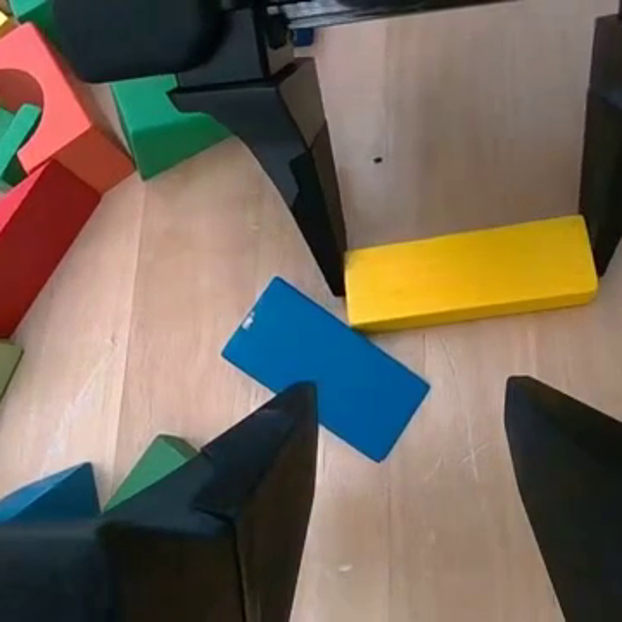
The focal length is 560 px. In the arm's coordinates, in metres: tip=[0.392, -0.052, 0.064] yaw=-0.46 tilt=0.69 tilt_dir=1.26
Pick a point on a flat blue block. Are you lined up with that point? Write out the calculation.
Flat blue block: at (327, 367)
Spot straight below the gripper: (419, 448)
Offset right in the picture ~ -0.027 m
Offset up in the picture ~ 0.025 m
Picture right, in the arm's axes = (cos(yaw), sin(yaw)) = (cos(-0.46), sin(-0.46)) = (0.896, -0.444)
Picture up, in the arm's axes = (-sin(yaw), cos(yaw)) = (0.444, 0.896)
Move = offset right * picture right + offset up * picture up = -0.027 * (0.896, -0.444) + 0.025 * (0.444, 0.896) = (-0.013, 0.034) m
Goal = tip + move = (0.392, -0.052) + (-0.013, 0.034) = (0.379, -0.018) m
Distance to move = sqrt((-0.013)**2 + 0.034**2) = 0.036 m
Lined up (within 0.02 m)? 0.036 >= 0.02, so no
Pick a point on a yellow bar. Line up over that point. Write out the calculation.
Yellow bar: at (370, 285)
Spot straight below the gripper: (419, 448)
Offset right in the picture ~ -0.013 m
Offset up in the picture ~ 0.048 m
Picture right, in the arm's axes = (cos(yaw), sin(yaw)) = (cos(-0.46), sin(-0.46)) = (0.896, -0.444)
Picture up, in the arm's axes = (-sin(yaw), cos(yaw)) = (0.444, 0.896)
Move = offset right * picture right + offset up * picture up = -0.013 * (0.896, -0.444) + 0.048 * (0.444, 0.896) = (0.010, 0.049) m
Goal = tip + move = (0.392, -0.052) + (0.010, 0.049) = (0.402, -0.003) m
Distance to move = sqrt(0.010**2 + 0.049**2) = 0.050 m
Lined up to begin with (within 0.02 m)? 0.050 >= 0.02, so no
